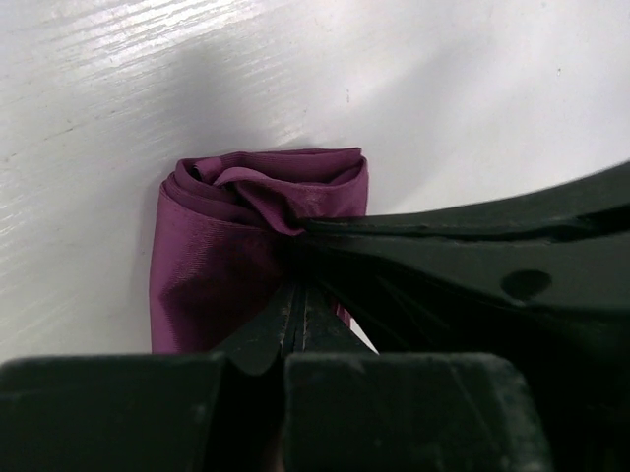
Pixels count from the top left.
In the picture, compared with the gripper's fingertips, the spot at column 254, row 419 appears lower.
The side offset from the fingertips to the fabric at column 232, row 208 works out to 2.1 centimeters to the left.
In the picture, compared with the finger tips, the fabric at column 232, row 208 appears higher.
